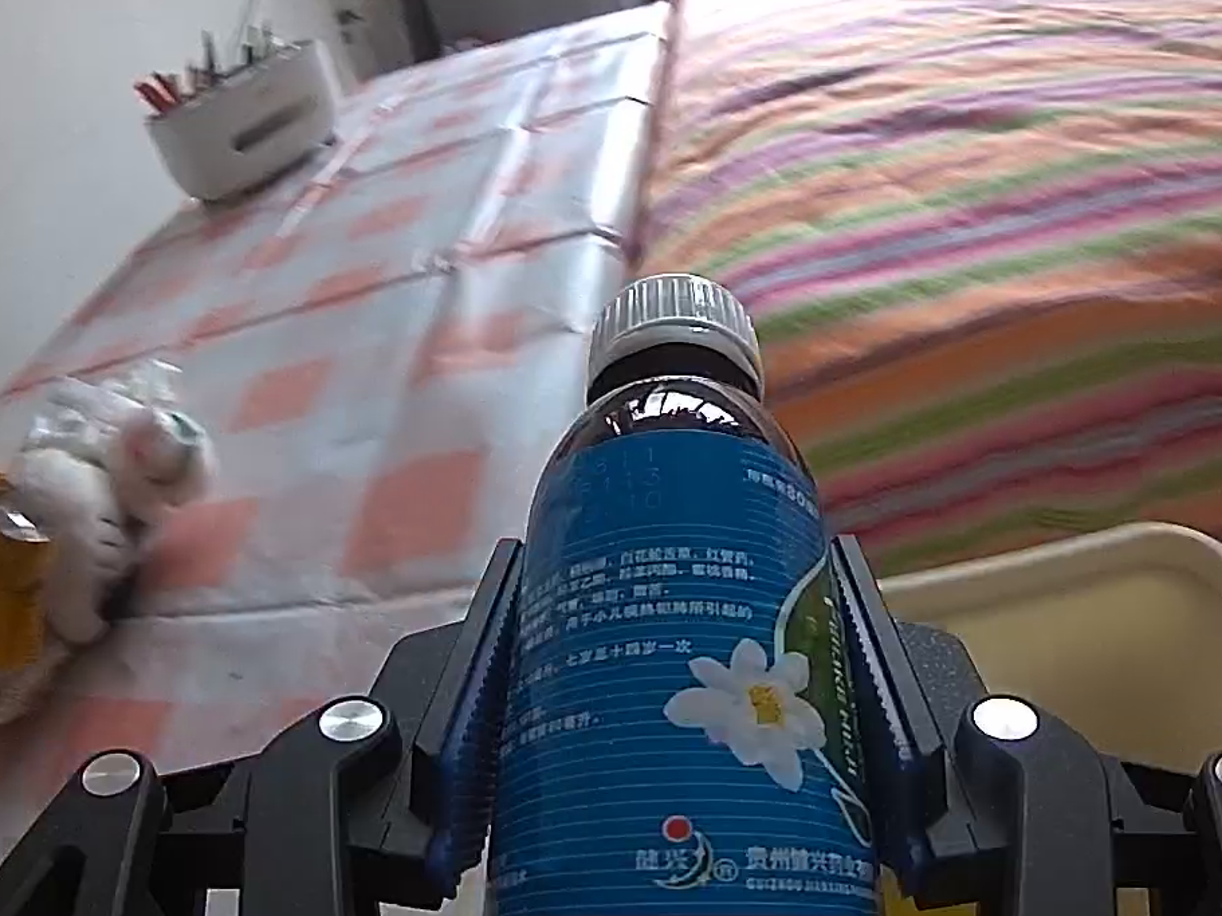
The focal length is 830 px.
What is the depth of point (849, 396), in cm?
30.9
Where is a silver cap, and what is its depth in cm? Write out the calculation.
Position in the image: (679, 305)
Opposite edges: (592, 327), (756, 332)
Apparent size = √((756 - 592)² + (332 - 327)²) = 164 px
Real size ≈ 2.7 cm
Distance = focal length × real size / apparent size = 830 × 2.7 / 164 = 13.7 cm
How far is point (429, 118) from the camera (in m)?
0.798
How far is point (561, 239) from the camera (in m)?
0.472
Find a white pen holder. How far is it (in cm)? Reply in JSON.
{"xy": [254, 124], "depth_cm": 74.1}
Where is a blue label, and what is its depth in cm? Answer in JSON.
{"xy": [679, 771], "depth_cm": 7.0}
